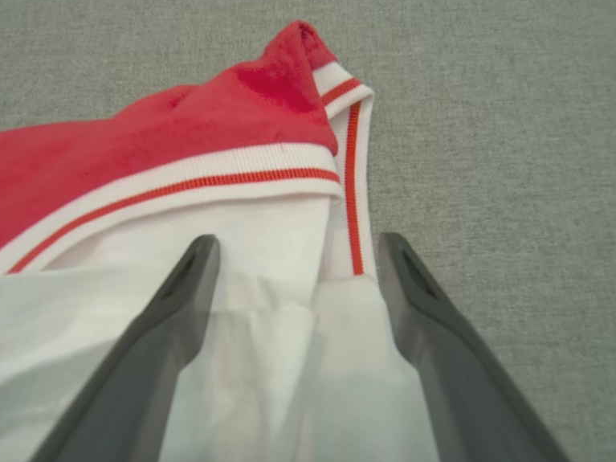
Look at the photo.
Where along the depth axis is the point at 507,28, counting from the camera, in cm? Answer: 17.4
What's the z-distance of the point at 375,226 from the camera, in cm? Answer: 13.8
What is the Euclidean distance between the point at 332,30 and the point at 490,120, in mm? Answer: 75
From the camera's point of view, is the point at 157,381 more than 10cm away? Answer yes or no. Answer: no
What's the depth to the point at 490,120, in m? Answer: 0.156
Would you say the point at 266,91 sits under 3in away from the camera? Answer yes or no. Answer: no
